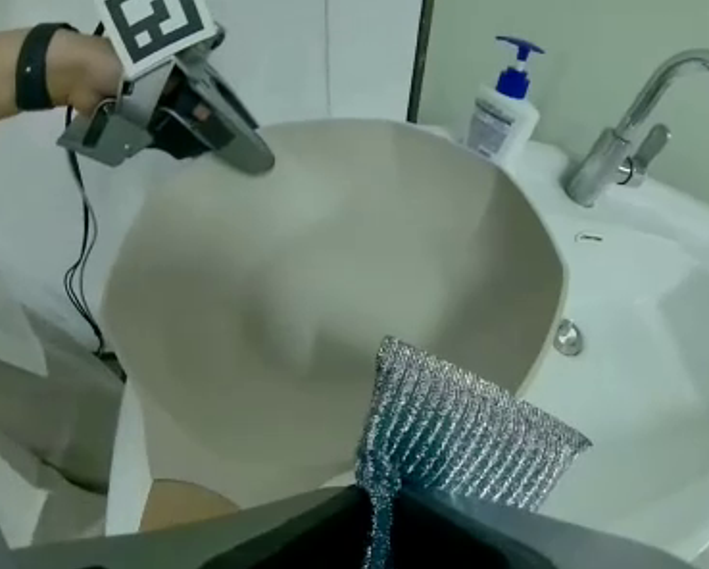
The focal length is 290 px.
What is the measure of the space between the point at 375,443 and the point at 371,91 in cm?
37.1

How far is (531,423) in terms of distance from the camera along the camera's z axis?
0.094 metres

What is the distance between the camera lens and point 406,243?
11.32 inches

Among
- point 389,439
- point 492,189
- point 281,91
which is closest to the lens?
point 389,439

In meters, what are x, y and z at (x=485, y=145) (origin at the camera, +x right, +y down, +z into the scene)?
(0.135, -0.155, 0.291)

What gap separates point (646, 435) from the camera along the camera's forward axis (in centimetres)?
25.3

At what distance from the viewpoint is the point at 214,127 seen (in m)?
0.219

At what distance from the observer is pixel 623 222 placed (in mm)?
337

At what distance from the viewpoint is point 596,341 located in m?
0.337

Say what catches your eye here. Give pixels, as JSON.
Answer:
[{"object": "silver mesh scrubber", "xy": [454, 437]}]

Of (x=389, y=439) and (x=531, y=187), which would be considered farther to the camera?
(x=531, y=187)

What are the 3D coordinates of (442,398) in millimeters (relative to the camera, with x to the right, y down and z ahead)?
(33, 42, 99)

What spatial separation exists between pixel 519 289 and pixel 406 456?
16.1cm

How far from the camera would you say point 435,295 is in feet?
0.848

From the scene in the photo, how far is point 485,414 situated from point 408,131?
27.1 centimetres

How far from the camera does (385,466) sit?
0.301 ft

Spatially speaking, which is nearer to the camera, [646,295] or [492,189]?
[492,189]

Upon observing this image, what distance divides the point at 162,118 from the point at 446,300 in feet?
0.937
